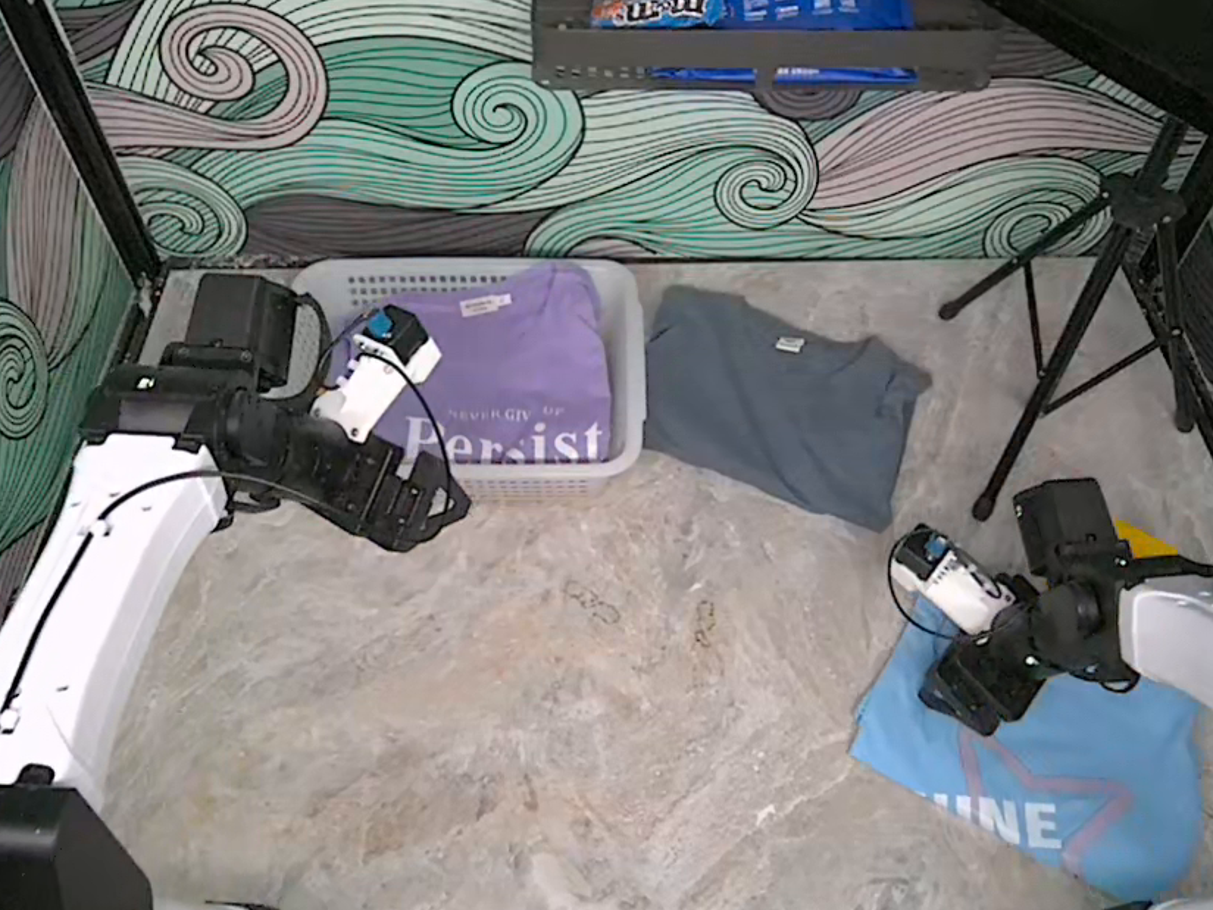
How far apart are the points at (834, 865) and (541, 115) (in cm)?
75.9
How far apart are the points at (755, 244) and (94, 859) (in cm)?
97.9
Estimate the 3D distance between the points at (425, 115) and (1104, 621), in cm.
80.1
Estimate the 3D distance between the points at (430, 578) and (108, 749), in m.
0.524
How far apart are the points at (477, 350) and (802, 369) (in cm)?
33.9
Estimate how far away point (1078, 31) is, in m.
0.797
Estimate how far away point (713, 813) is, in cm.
84.6
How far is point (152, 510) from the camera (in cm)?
50.7
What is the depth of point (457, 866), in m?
0.821
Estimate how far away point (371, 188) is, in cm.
121.7
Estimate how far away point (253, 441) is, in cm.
58.7
